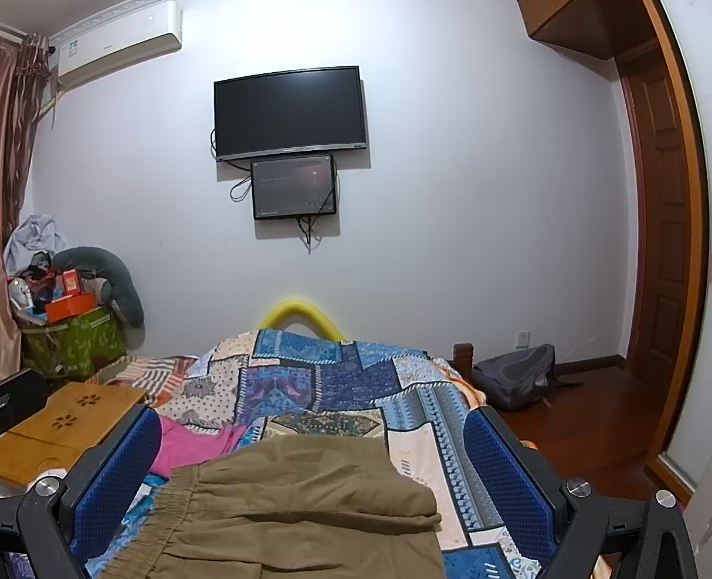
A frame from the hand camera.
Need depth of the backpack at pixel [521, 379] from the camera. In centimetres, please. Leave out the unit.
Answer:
159.9
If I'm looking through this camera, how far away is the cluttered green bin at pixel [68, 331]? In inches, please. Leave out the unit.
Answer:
50.4
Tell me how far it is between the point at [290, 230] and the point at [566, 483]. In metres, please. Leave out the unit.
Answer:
1.726
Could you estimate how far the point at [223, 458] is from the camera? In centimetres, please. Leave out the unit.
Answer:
50.9
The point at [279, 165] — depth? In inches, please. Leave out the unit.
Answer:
62.8
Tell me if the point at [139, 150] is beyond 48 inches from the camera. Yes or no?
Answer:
Yes
